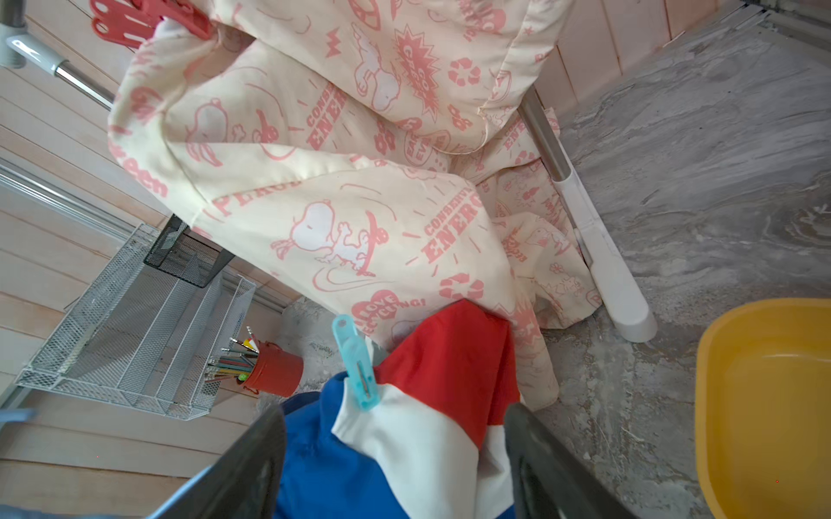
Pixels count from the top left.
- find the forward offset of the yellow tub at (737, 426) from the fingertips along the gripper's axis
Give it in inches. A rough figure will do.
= 4
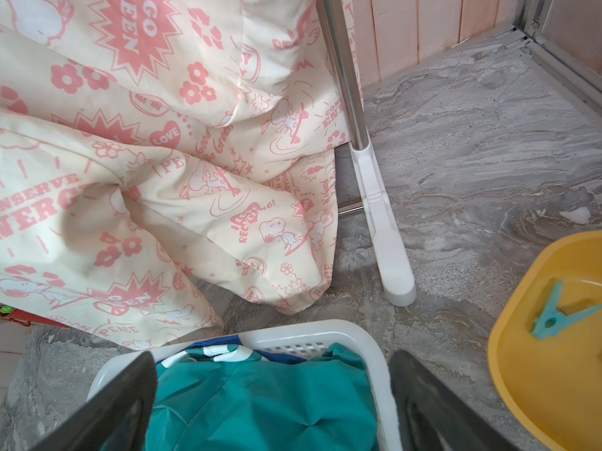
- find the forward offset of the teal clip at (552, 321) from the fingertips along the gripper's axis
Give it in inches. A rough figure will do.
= 4
